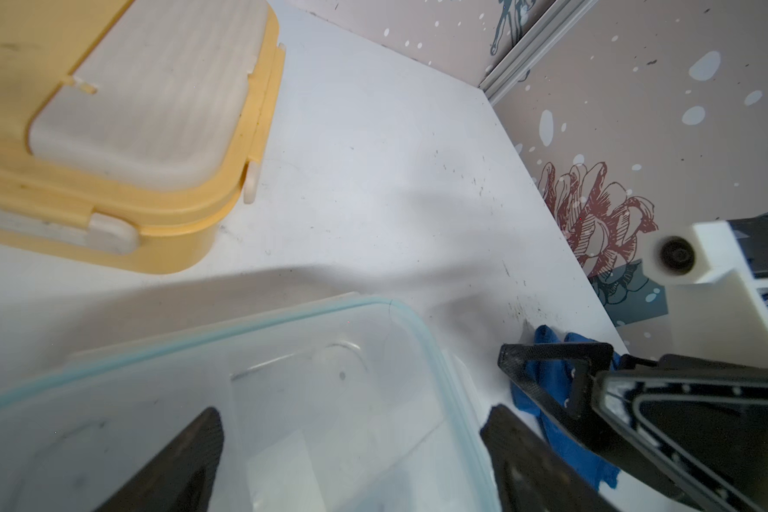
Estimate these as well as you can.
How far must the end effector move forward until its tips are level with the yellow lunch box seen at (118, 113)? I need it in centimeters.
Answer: Approximately 5.8 cm.
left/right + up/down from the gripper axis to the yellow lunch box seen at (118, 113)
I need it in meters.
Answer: Shift 0.088 m left and 0.083 m up.
